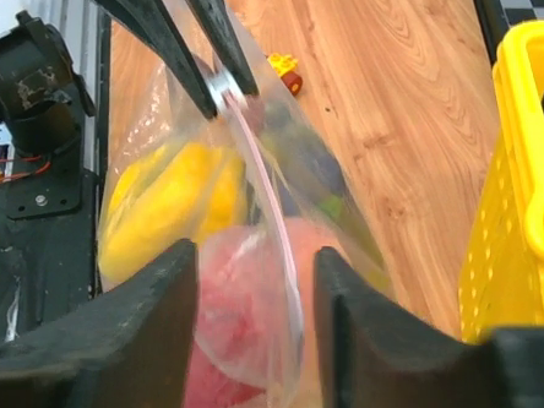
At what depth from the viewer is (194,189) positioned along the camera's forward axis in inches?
9.68

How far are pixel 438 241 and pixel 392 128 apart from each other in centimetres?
14.7

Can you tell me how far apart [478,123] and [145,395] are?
55.2 cm

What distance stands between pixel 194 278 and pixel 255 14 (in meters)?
0.618

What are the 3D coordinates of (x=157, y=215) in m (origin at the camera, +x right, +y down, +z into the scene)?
(-0.053, 0.005, 0.245)

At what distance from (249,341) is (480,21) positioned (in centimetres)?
63.0

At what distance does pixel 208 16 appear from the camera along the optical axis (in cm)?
15.3

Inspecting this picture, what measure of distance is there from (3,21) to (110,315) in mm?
426

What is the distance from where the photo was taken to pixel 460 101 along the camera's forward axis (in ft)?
1.941

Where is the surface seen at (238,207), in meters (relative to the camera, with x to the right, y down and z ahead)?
(-0.016, 0.002, 0.252)

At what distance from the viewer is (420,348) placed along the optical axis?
76mm

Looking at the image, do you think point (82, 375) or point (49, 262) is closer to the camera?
point (82, 375)

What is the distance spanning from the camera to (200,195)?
24.6cm

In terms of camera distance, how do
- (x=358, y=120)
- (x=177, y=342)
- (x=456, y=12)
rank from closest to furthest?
(x=177, y=342) < (x=358, y=120) < (x=456, y=12)

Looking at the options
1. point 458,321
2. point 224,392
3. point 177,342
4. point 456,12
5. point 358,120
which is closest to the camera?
point 177,342

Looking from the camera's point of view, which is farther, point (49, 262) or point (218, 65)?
point (49, 262)

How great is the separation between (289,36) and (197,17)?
0.537 m

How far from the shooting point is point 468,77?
613 mm

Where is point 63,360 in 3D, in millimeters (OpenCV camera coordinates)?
(-27, 20, 69)

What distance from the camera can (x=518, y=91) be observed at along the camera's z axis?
25.3cm

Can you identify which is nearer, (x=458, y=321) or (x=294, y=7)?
(x=458, y=321)

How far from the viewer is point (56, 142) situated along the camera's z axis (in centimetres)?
53.6

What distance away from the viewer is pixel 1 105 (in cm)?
45.7
